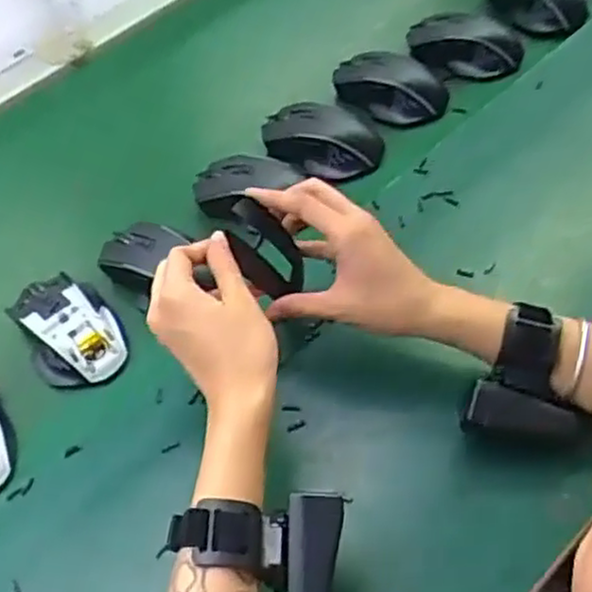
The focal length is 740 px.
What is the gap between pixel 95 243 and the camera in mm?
1006

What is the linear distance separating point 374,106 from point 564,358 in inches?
13.33

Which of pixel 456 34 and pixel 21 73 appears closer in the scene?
pixel 456 34

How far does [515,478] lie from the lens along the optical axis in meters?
0.499

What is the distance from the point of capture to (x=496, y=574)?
1.576 feet

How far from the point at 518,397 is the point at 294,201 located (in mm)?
201

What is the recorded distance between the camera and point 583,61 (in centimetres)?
75.7

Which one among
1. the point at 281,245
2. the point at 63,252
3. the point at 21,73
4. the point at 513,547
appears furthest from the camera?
the point at 63,252

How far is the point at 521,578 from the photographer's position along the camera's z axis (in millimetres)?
477

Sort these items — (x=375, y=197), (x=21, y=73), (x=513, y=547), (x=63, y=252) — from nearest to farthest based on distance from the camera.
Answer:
(x=513, y=547) < (x=375, y=197) < (x=21, y=73) < (x=63, y=252)

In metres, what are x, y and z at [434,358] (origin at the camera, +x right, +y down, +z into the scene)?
(0.107, 0.048, 0.575)

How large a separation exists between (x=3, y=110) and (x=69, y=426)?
43.1cm

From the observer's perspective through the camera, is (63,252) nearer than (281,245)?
No

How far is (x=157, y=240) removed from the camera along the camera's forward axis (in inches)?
24.23

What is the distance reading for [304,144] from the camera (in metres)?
0.694

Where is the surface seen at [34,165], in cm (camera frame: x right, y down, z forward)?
(-32.2, -16.1, 90.4)

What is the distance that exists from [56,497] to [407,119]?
0.469m

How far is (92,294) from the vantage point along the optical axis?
1.957ft

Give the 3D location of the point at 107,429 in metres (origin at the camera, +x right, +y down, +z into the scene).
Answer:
(-0.143, 0.101, 0.558)

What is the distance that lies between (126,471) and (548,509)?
0.962ft

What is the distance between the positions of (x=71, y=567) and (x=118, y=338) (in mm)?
181

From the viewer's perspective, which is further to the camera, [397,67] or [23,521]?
[397,67]

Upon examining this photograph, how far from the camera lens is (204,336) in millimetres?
449
